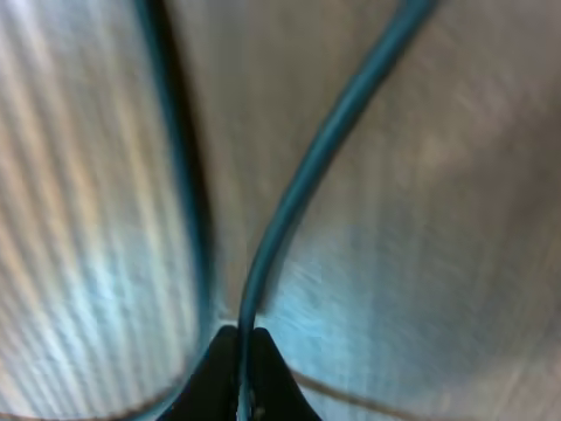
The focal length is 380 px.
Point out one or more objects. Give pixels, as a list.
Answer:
- thin cable strand (321,147)

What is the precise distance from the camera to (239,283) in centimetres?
9.7

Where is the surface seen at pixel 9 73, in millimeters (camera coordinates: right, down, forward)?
(-51, -26, 66)

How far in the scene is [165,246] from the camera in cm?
9.0

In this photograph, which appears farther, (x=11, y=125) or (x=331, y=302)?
(x=331, y=302)

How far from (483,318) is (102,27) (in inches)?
4.31

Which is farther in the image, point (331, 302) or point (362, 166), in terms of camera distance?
point (331, 302)

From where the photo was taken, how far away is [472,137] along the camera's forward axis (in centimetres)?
7.4

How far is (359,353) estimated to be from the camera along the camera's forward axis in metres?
0.112

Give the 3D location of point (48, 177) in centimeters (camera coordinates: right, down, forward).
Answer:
(-5.1, -0.7, 7.9)

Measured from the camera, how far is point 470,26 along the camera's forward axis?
6.3 centimetres

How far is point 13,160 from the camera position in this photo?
77 mm

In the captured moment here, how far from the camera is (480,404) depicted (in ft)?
0.413

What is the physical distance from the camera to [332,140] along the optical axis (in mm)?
73

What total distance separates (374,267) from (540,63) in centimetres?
5.1

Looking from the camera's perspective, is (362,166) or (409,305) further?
(409,305)
